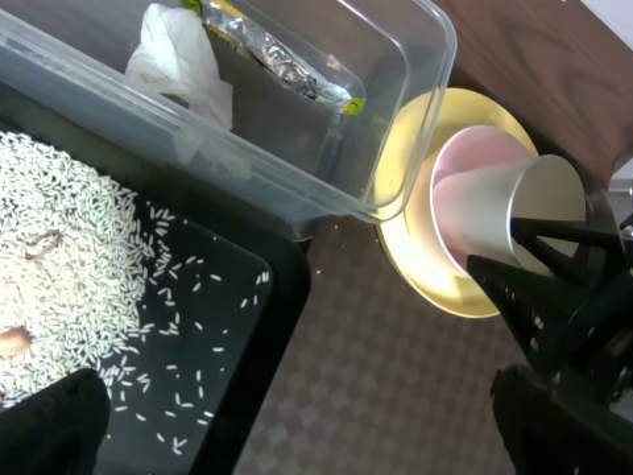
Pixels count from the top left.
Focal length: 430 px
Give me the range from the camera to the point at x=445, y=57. 24.3 centimetres
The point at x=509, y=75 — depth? 41.7 centimetres
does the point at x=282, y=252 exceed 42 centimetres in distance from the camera No
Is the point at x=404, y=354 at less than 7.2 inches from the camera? No
